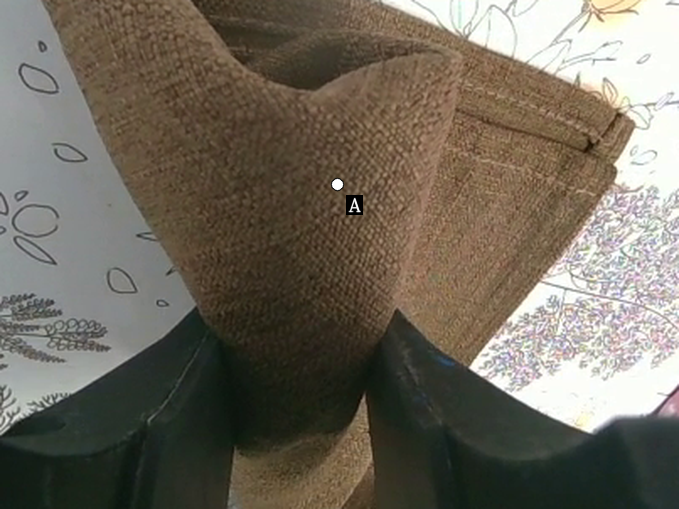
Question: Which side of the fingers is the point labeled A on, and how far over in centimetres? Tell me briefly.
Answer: 0.6 cm to the right, approximately.

